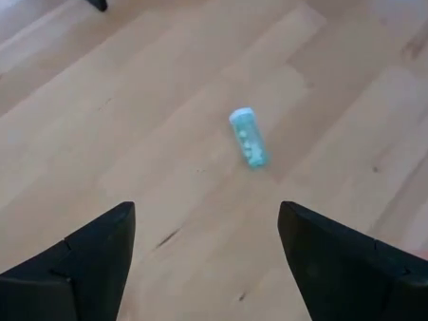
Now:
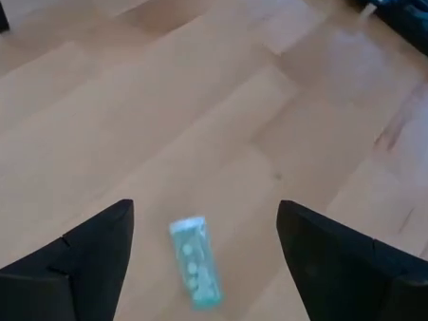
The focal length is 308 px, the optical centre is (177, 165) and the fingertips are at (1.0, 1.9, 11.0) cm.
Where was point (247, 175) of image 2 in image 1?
[283, 85]
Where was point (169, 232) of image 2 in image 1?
[229, 122]
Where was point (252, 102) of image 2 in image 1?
[287, 34]
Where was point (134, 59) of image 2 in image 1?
[192, 16]
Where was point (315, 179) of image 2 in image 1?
[341, 86]
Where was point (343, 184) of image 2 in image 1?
[366, 87]
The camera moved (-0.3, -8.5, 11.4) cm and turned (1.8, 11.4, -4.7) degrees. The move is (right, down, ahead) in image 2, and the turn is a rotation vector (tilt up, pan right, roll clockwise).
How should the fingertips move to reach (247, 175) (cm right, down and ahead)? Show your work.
In image 1: (283, 85)
Lens distortion: small
Corrected for the turn = (283, 85) rotated by (-1.8, -11.4, 4.7) degrees = (223, 105)
Disparity in y = 105 - 175 = -70 px
Pixels from centre = 105 - 165 = -60 px
Depth = (focal length · move down - pixels from centre · move ahead) / disparity = (308 · (-8.5) - (-60) · 11.4) / (-70) = (-2618 - (-684)) / (-70) = -1934 / (-70) = 27.6 cm
Right of the camera = (x - centre x) · depth / focal length = (247 - 177) · 27.6 / 308 = 6.3 cm
Down from the camera = (y - centre y) · depth / focal length = (175 - 165) · 27.6 / 308 = 0.9 cm
Offset = (right, down, depth) - fingertips = (6.3, 0.9, 27.6) - (1.0, 1.9, 11.0) = (5.3, -1.0, 16.6) cm
Between the fingers? no
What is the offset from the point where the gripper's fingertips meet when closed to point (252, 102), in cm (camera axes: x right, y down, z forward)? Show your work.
In image 1: (287, 34)
Lens distortion: small
Corrected for the turn = (287, 34) rotated by (-1.8, -11.4, 4.7) degrees = (230, 58)
Disparity in y = 58 - 102 = -44 px
Pixels from centre = 58 - 165 = -107 px
Depth = (focal length · move down - pixels from centre · move ahead) / disparity = (308 · (-8.5) - (-107) · 11.4) / (-44) = (-2618 - (-1219.8)) / (-44) = -1398.2 / (-44) = 31.8 cm
Right of the camera = (x - centre x) · depth / focal length = (252 - 177) · 31.8 / 308 = 7.7 cm
Down from the camera = (y - centre y) · depth / focal length = (102 - 165) · 31.8 / 308 = -6.5 cm
Offset = (right, down, depth) - fingertips = (7.7, -6.5, 31.8) - (1.0, 1.9, 11.0) = (6.7, -8.4, 20.8) cm
Between the fingers? no
